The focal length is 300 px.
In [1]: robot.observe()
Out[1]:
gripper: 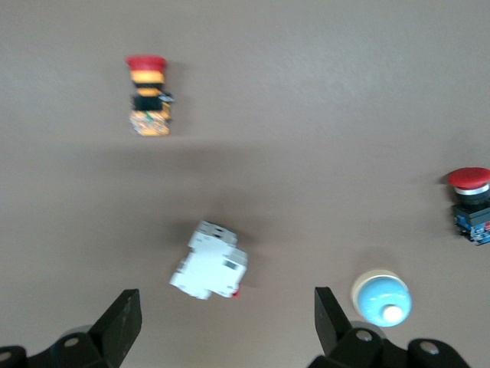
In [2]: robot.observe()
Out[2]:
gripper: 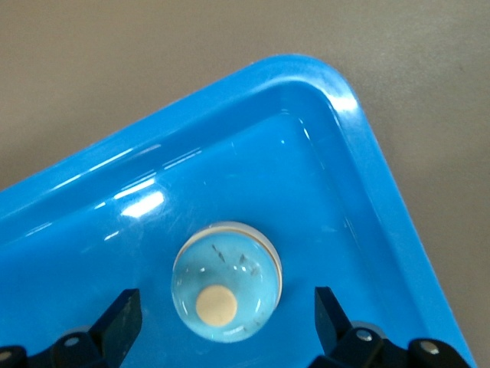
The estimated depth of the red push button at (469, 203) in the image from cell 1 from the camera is 30.9cm.
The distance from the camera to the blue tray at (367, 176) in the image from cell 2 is 14.6cm.
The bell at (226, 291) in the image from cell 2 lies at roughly 14.2cm from the camera.
